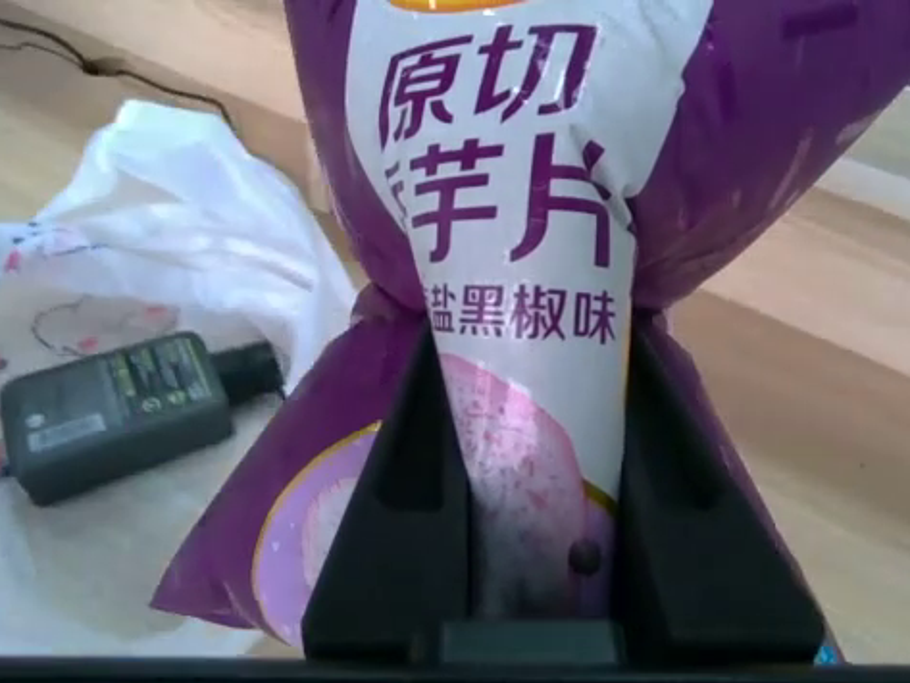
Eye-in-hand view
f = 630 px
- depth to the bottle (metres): 0.31
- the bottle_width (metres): 0.07
